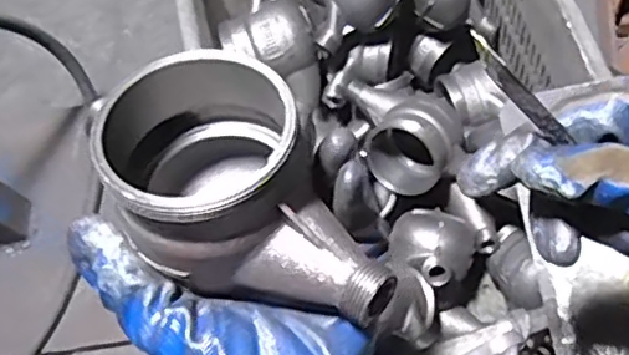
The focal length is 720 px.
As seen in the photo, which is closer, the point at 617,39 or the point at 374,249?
the point at 374,249

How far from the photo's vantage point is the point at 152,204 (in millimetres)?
270

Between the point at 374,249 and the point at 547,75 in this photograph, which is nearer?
the point at 374,249

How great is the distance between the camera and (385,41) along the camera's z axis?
2.463 ft

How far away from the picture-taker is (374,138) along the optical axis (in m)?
0.72

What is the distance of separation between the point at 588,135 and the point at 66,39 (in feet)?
2.77

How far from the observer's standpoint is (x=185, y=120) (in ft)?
1.12

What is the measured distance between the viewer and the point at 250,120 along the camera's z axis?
0.34 m

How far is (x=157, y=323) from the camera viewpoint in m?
0.30

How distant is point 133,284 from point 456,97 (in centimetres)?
51.7

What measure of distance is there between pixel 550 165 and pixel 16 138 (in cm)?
79.7

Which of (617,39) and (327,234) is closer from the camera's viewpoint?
(327,234)

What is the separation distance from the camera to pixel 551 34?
624mm

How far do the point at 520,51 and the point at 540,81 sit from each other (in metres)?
0.05

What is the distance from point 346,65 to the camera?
2.495ft

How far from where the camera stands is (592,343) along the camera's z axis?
480mm

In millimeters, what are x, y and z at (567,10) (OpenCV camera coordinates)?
(213, -141, 587)

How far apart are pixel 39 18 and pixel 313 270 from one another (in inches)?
33.56

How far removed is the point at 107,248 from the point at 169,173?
52 millimetres

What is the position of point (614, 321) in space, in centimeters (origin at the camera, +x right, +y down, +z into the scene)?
(21.0, 10.1, 48.1)

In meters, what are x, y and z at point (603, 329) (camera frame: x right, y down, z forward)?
(0.202, 0.106, 0.481)

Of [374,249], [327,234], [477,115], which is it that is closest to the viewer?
[327,234]

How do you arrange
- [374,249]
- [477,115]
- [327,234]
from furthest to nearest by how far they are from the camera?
1. [477,115]
2. [374,249]
3. [327,234]
